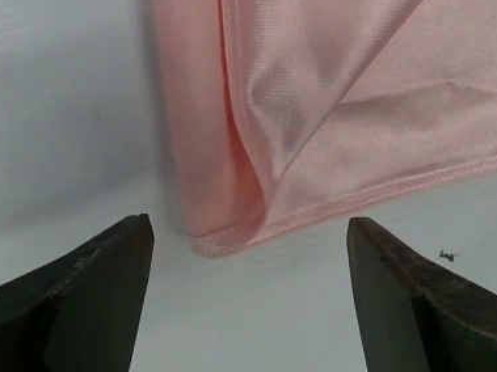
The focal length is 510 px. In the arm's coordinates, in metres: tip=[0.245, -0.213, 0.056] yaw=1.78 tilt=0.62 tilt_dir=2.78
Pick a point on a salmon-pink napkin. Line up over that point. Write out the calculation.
Salmon-pink napkin: at (388, 21)
Going straight down, the gripper lands at: (203, 165)
Gap right in the image ≈ 0.074 m
Gap up in the image ≈ 0.051 m
Image right, in the arm's axes = (cos(yaw), sin(yaw)) = (cos(1.78), sin(1.78)) = (-0.208, 0.978)
Image up, in the arm's axes = (-sin(yaw), cos(yaw)) = (-0.978, -0.208)
Move = gap right * image right + gap up * image up = 0.074 * (-0.208, 0.978) + 0.051 * (-0.978, -0.208) = (-0.065, 0.062) m
Goal = tip + move = (0.245, -0.213) + (-0.065, 0.062) = (0.180, -0.151) m
Length of the move = sqrt((-0.065)^2 + 0.062^2) = 0.090 m
Lined up before the move (within 0.02 m)? 0.090 >= 0.02, so no
